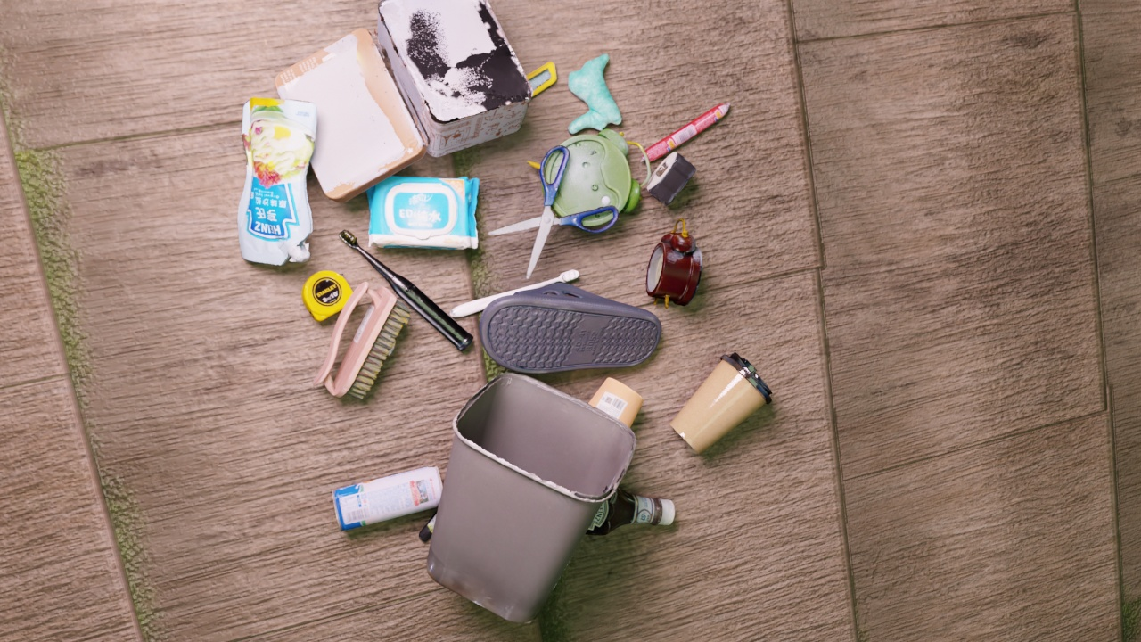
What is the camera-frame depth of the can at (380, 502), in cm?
104.1
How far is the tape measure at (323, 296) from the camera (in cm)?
100.8
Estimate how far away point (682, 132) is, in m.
1.11
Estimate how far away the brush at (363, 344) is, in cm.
100.7
